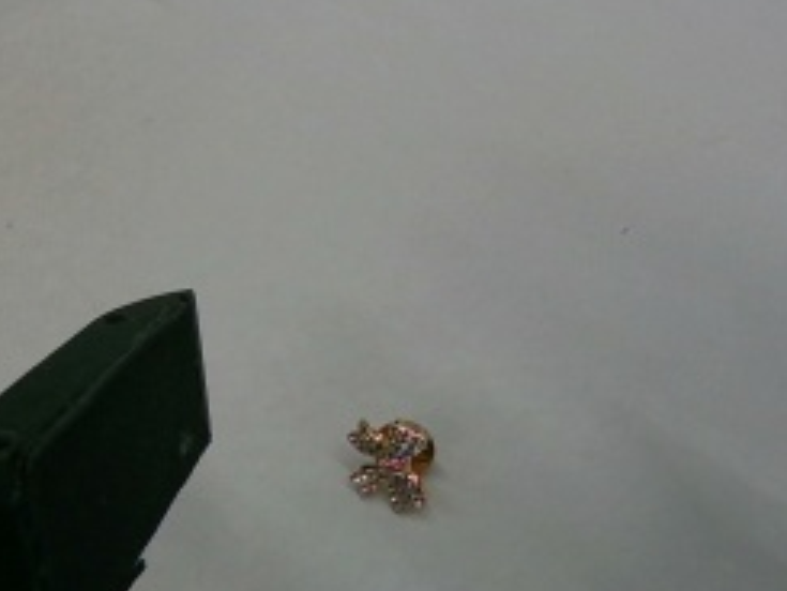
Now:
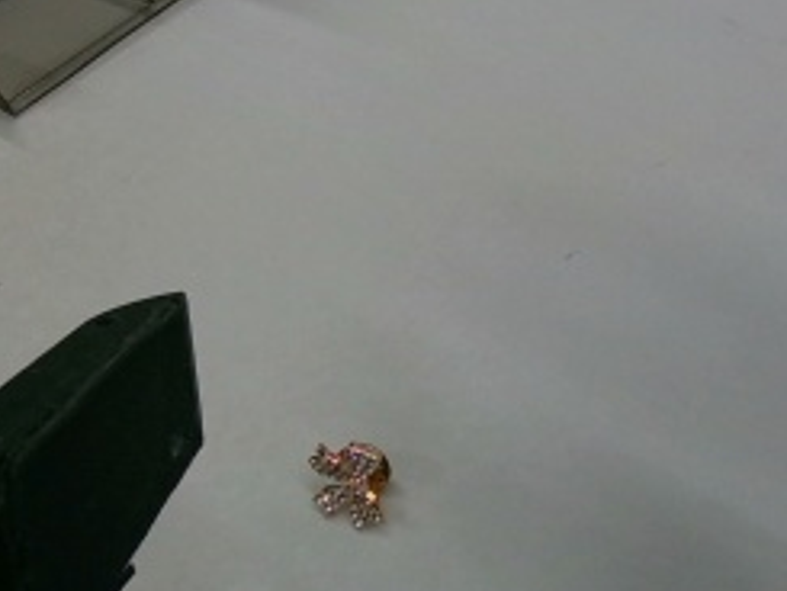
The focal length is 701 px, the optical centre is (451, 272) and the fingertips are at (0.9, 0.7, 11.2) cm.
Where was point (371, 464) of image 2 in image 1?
[416, 444]
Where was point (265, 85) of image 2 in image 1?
[299, 29]
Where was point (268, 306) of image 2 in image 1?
[300, 268]
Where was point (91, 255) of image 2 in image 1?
[109, 200]
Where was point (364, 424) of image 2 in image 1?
[405, 399]
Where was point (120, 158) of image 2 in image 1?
[142, 98]
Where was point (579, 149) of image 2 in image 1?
[628, 118]
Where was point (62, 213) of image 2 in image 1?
[79, 153]
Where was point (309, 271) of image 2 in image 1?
[344, 232]
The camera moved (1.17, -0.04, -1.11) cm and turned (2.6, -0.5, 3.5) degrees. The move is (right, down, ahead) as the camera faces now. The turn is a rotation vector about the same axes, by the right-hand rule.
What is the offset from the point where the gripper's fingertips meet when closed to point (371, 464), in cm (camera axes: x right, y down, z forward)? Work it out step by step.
Same point in image 1: (416, 444)
Lens distortion: small
With the camera's turn undone = (416, 444) rotated by (-2.6, 0.5, -3.5) degrees = (433, 480)
Shift in x = 433 - 371 = 62 px
Pixels from centre = 433 - 451 = -18 px
Depth = (focal length · move right - pixels from centre · move ahead) / shift = (701 · 1.17 - (-18) · (-1.11)) / 62 = (820.17 - 19.98) / 62 = 800.19 / 62 = 12.9 cm
Right of the camera = (x - centre x) · depth / focal length = (371 - 451) · 12.9 / 701 = -1.5 cm
Down from the camera = (y - centre y) · depth / focal length = (464 - 272) · 12.9 / 701 = 3.5 cm
From the fingertips = (right, down, depth) - fingertips = (-1.5, 3.5, 12.9) - (0.9, 0.7, 11.2) = (-2.4, 2.8, 1.7) cm
Would closing now pinch that exact spot? no
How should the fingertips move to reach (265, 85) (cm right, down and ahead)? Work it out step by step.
Same point in image 1: (299, 29)
Lens distortion: small
With the camera's turn undone = (299, 29) rotated by (-2.6, 0.5, -3.5) degrees = (294, 74)
Shift in x = 294 - 265 = 29 px
Pixels from centre = 294 - 451 = -157 px
Depth = (focal length · move right - pixels from centre · move ahead) / shift = (701 · 1.17 - (-157) · (-1.11)) / 29 = (820.17 - 174.27) / 29 = 645.9 / 29 = 22.3 cm
Right of the camera = (x - centre x) · depth / focal length = (265 - 451) · 22.3 / 701 = -5.9 cm
Down from the camera = (y - centre y) · depth / focal length = (85 - 272) · 22.3 / 701 = -5.9 cm
From the fingertips = (right, down, depth) - fingertips = (-5.9, -5.9, 22.3) - (0.9, 0.7, 11.2) = (-6.8, -6.6, 11.1) cm
Would closing now pinch that exact spot? no
